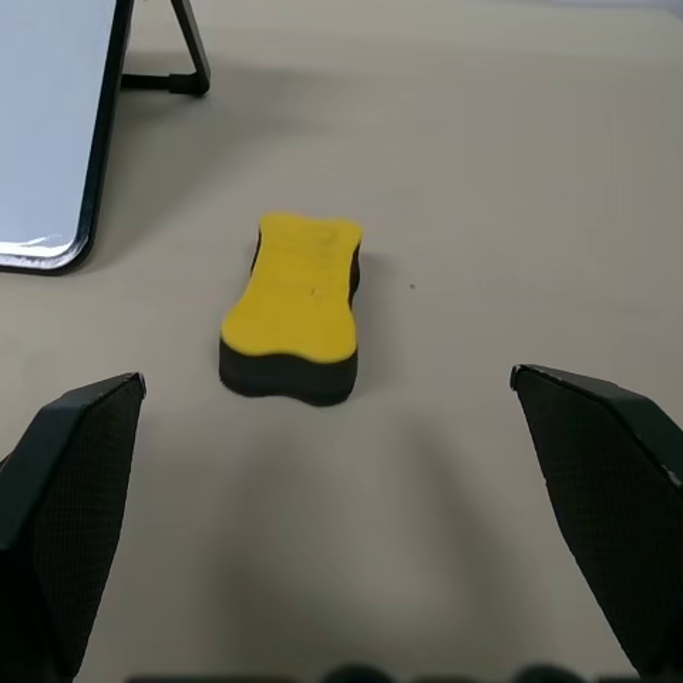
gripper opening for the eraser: 35 mm
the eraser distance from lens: 176 mm
